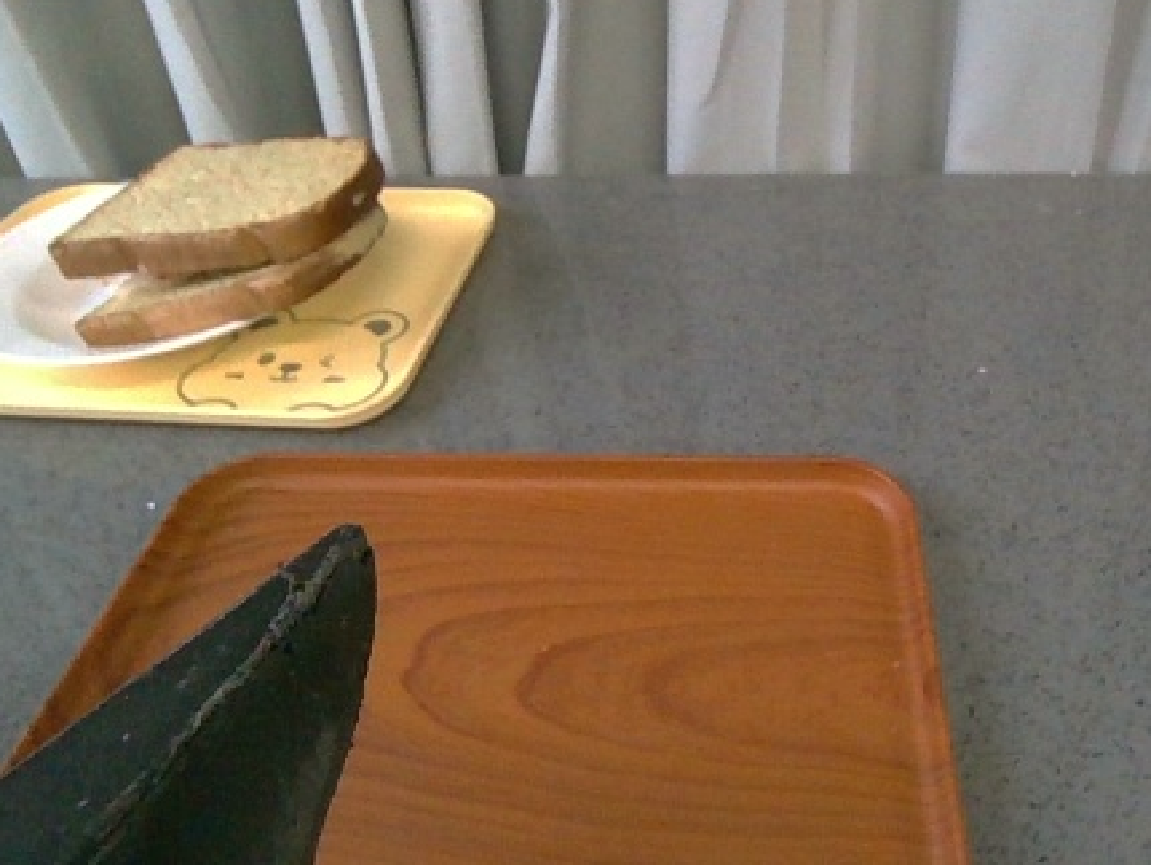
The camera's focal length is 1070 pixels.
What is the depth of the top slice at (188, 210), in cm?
53.9
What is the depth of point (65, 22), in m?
0.698
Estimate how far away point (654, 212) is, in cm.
67.2
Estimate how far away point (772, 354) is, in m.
0.545
